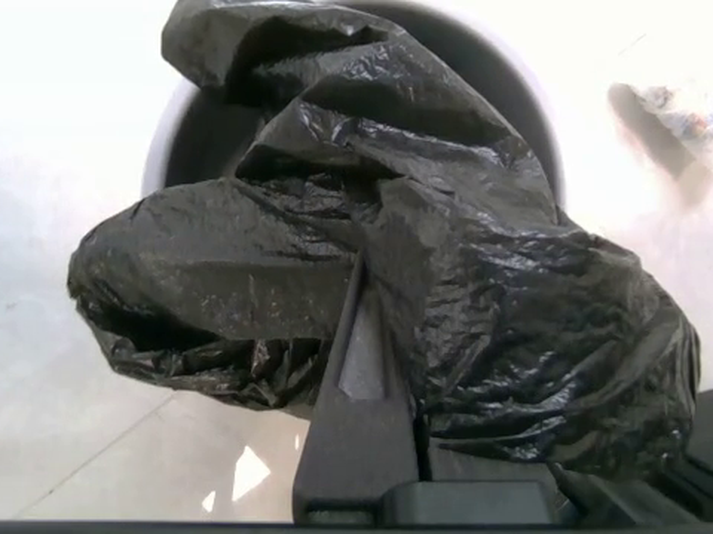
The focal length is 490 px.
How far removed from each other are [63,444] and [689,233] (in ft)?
2.526

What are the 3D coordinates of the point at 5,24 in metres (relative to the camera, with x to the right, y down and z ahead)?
(-0.319, -0.220, 0.430)

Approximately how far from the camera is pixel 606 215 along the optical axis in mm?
601

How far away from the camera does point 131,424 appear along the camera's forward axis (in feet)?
1.615

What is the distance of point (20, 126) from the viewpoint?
437mm

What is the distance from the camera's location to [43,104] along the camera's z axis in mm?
439

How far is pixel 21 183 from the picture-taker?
0.440 metres

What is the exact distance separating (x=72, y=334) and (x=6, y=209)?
13.1 centimetres

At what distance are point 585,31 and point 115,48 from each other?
1.670 ft

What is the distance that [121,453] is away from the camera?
0.495 metres

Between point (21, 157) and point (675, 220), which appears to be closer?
point (21, 157)

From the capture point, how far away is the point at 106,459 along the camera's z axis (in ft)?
1.620

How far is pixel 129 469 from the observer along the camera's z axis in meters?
0.500

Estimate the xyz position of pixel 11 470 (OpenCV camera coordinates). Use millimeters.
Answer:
(-351, 208, 480)

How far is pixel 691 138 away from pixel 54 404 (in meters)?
0.750

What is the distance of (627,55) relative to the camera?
567 millimetres

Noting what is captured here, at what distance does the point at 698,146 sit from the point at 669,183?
0.057 meters

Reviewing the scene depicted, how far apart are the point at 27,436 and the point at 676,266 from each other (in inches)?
30.56

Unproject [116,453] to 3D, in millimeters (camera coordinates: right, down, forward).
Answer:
(-250, 194, 495)
